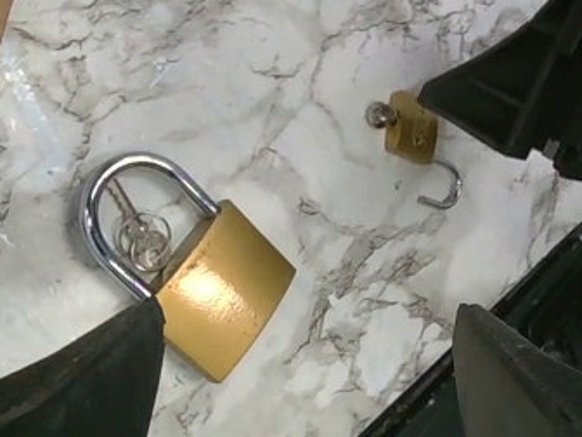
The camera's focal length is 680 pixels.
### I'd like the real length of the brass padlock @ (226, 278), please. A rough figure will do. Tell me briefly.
That's around 10 centimeters.

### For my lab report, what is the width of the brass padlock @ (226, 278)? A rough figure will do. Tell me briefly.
6 centimeters

